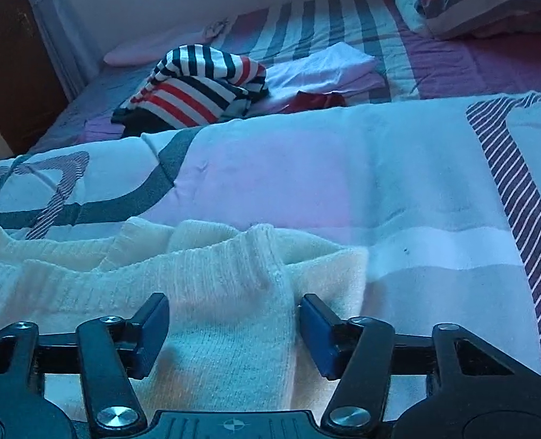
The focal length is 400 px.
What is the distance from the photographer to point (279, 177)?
23.7 cm

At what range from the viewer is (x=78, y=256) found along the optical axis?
230 mm

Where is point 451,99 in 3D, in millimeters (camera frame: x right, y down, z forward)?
(134, -86, 260)

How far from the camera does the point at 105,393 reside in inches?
2.43

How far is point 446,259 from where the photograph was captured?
0.164 m

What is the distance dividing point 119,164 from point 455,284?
0.267 m

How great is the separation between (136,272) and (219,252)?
0.038 meters

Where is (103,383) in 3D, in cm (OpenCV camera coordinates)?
(-3.1, 3.1, 6.5)

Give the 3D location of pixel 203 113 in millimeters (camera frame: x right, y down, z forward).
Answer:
(-128, -203, 734)

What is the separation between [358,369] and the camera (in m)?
0.075

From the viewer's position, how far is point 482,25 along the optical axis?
0.837 meters

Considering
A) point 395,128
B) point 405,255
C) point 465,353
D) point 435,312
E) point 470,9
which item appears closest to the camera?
point 465,353

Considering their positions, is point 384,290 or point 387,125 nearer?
point 384,290

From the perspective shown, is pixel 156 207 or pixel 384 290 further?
pixel 156 207

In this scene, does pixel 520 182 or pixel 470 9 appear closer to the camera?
pixel 520 182

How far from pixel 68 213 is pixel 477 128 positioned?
0.298m

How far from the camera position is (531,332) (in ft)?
0.421

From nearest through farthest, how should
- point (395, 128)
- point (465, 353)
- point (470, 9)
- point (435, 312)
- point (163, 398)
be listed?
1. point (465, 353)
2. point (163, 398)
3. point (435, 312)
4. point (395, 128)
5. point (470, 9)

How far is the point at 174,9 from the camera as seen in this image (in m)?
1.602

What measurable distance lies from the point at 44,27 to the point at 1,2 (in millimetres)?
407

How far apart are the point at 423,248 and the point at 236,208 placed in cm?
10.7

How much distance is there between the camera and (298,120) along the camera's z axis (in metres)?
0.280

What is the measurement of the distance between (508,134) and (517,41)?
34.80 inches
